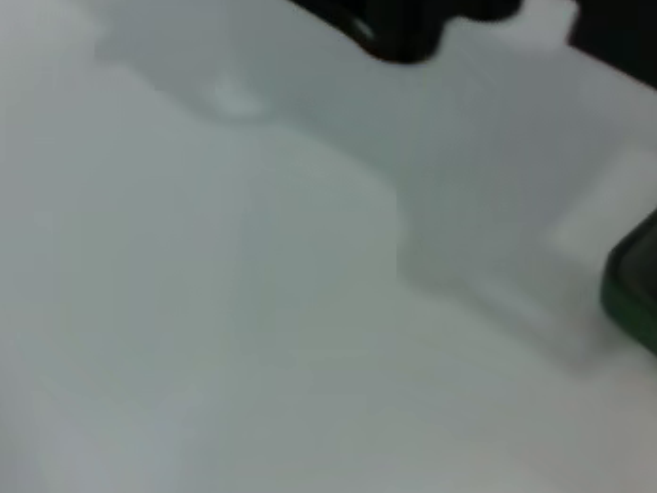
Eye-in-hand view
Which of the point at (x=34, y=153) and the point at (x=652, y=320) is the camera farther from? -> The point at (x=34, y=153).
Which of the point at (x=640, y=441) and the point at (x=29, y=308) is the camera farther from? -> The point at (x=29, y=308).
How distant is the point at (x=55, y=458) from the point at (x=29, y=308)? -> 4.4 cm.
